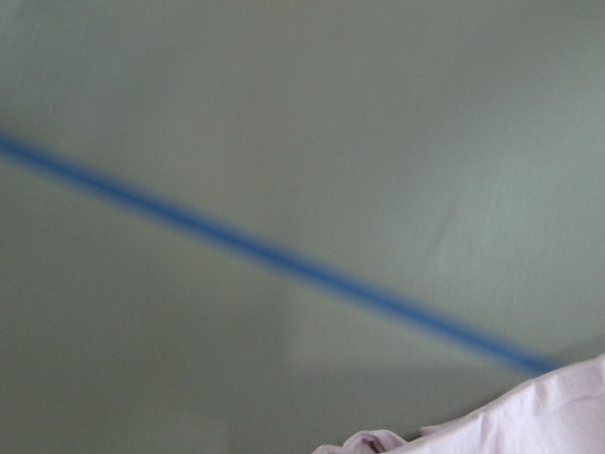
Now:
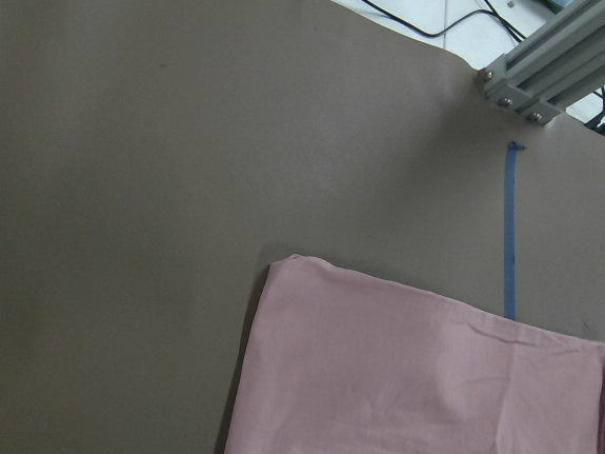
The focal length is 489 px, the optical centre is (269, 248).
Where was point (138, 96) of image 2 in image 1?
out of view
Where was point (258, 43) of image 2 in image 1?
out of view
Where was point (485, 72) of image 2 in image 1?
out of view
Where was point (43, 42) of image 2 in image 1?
out of view
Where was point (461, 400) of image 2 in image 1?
out of view
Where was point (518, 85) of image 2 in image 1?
out of view
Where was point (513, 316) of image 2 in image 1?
out of view
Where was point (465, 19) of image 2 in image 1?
out of view
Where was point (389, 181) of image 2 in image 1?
out of view
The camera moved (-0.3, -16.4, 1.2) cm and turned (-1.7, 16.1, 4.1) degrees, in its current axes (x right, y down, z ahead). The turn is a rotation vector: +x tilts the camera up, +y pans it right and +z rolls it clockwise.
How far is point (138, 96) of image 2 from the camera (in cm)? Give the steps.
Same point in image 1: out of view, so can't triangulate
Depth ~ 29.2 cm
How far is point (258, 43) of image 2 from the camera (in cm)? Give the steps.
Same point in image 1: out of view, so can't triangulate
Depth ~ 33.7 cm
